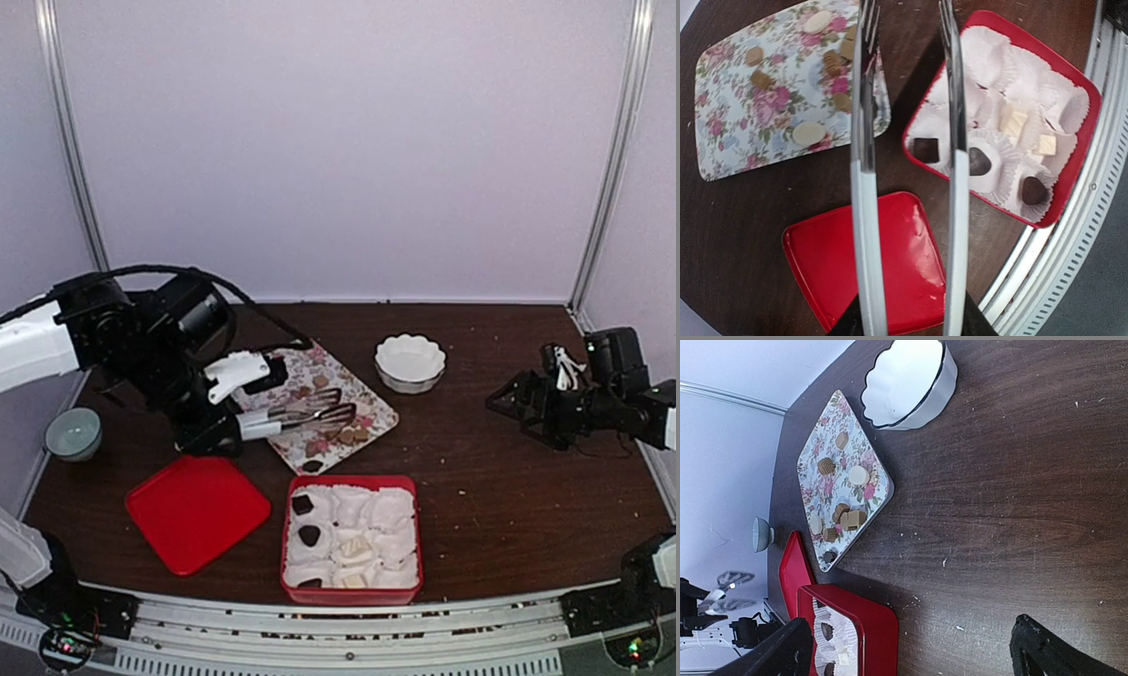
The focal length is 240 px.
- What is the depth value of the red box at <1082, 140> (metres)? Number only.
= 0.220
- Calculate the distance from the spot at <938, 275> to the red box at <1082, 140>. I need it in metres. Number only.
= 0.238
- Report the point-to-point distance between the spot at <1042, 289> and the floral tray at <735, 140>. I need it in metres. Number only.
= 0.480
- How far is it from the spot at <780, 38> over to the spot at <1057, 327> (metres)? Number only.
= 0.605
- How far off is the spot at <988, 98> from whoever took this picture (metres)? Number only.
= 0.239
- distance from camera to the floral tray at <735, 140> (metres)? Number only.
= 0.264
